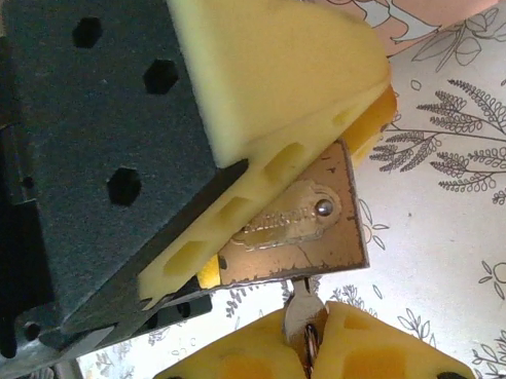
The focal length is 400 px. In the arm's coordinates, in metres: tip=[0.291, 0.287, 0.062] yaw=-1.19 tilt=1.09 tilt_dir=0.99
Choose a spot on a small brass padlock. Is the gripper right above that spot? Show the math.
Small brass padlock: pixel (292, 225)
Where the gripper would land: (310, 330)
Gap right in the image ~ 0.017 m (measured in the arm's xy plane; from this camera angle, the point appears left of the landing spot)
Gap up in the image ~ 0.018 m
Image right, in the arm's axes = (cos(yaw), sin(yaw)) = (cos(-1.19), sin(-1.19)) = (0.372, -0.928)
Image up, in the arm's axes = (-sin(yaw), cos(yaw)) = (0.928, 0.372)
Move = gap right * image right + gap up * image up = 0.017 * (0.372, -0.928) + 0.018 * (0.928, 0.372) = (0.023, -0.009) m
Target = tip + move = (0.291, 0.287) + (0.023, -0.009) = (0.314, 0.278) m
Length of the move = sqrt(0.023**2 + (-0.009)**2) = 0.025 m
Lined up (within 0.02 m)? 0.025 >= 0.02, so no
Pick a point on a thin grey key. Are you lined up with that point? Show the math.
Thin grey key: pixel (305, 313)
Where the gripper would land: (310, 330)
Gap right in the image ~ 0.009 m
Gap up in the image ~ 0.003 m
Image right, in the arm's axes = (cos(yaw), sin(yaw)) = (cos(-1.19), sin(-1.19)) = (0.372, -0.928)
Image up, in the arm's axes = (-sin(yaw), cos(yaw)) = (0.928, 0.372)
Move = gap right * image right + gap up * image up = 0.009 * (0.372, -0.928) + 0.003 * (0.928, 0.372) = (0.006, -0.007) m
Target = tip + move = (0.291, 0.287) + (0.006, -0.007) = (0.297, 0.280) m
Length of the move = sqrt(0.006**2 + (-0.007)**2) = 0.009 m
Lined up (within 0.02 m)? 0.009 < 0.02, so yes
